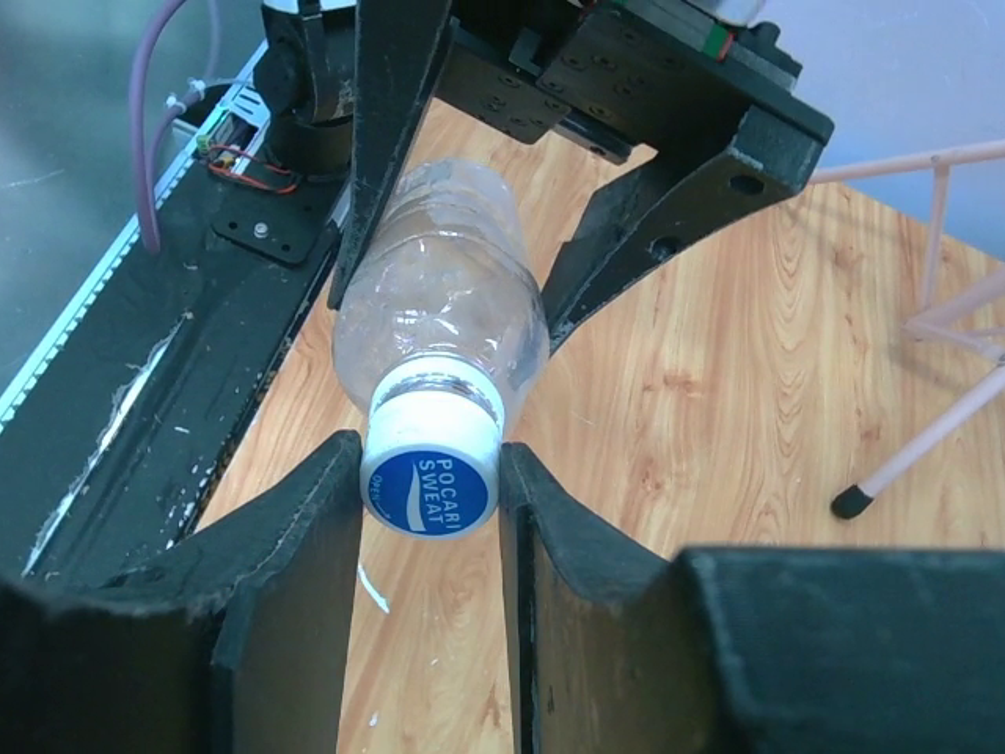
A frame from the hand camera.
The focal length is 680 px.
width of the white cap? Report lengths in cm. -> 2.7 centimeters
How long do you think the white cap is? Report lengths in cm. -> 3.9 centimeters
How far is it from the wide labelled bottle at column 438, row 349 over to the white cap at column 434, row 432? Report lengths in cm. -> 3.1 centimeters
